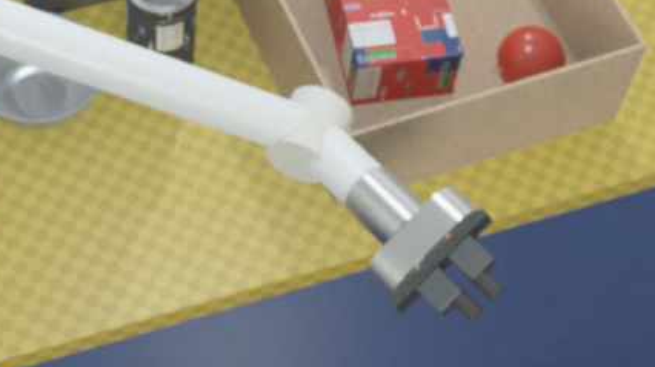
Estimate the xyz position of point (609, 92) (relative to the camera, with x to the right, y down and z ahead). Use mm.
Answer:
(267, -86, 1495)

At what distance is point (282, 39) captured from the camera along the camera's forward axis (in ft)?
4.80

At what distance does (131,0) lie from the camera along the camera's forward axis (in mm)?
1422

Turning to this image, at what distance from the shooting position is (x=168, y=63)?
1231 millimetres

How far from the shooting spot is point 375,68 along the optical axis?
4.837ft

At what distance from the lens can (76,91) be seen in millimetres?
1497

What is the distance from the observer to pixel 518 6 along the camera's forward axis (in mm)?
1607

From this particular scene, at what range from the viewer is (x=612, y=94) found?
1.50 m

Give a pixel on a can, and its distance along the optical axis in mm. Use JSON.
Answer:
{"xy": [162, 8], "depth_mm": 1414}

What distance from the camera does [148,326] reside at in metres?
1.40
